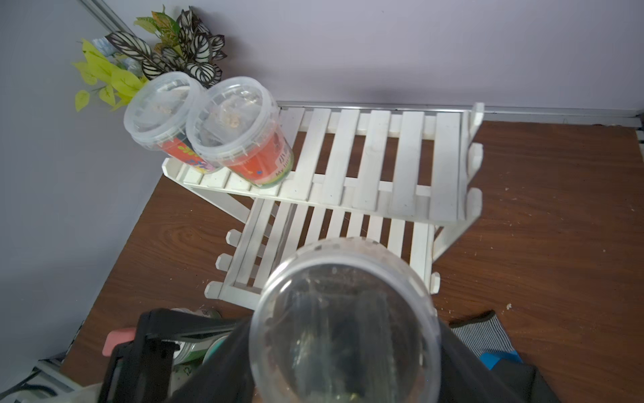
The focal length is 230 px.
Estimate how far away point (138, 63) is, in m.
0.455
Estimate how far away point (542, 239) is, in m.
0.403
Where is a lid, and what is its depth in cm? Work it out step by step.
Pixel: (157, 109)
Edges: (142, 144), (178, 71)
Size in pixels = √((178 - 142)² + (144 - 71)²) = 81 px
Actual size ≈ 6.9 cm
Depth = focal length × actual size / size in pixels = 230 × 6.9 / 81 = 19.6 cm
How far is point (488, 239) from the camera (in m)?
0.421
